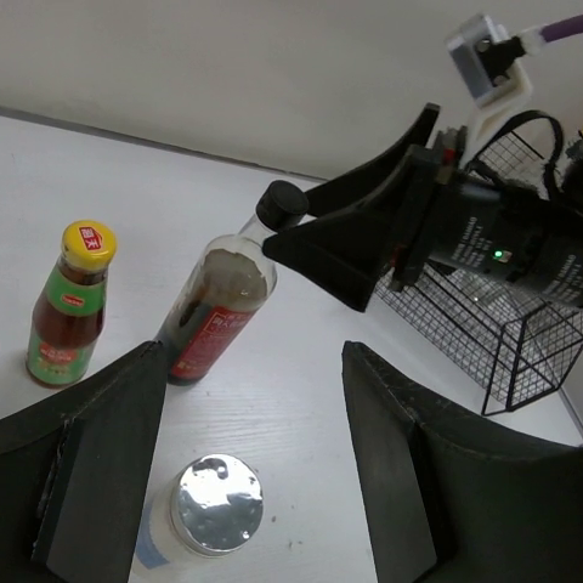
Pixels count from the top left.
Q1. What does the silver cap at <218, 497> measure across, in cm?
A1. About 5.7 cm across.

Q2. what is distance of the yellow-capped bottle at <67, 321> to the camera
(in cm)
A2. 33.8 cm.

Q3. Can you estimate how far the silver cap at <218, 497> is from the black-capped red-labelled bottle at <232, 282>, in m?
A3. Approximately 0.150 m.

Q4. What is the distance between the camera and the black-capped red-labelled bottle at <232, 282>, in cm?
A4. Depth: 35.6 cm.

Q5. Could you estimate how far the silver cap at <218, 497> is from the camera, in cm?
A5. Roughly 28.4 cm from the viewpoint.

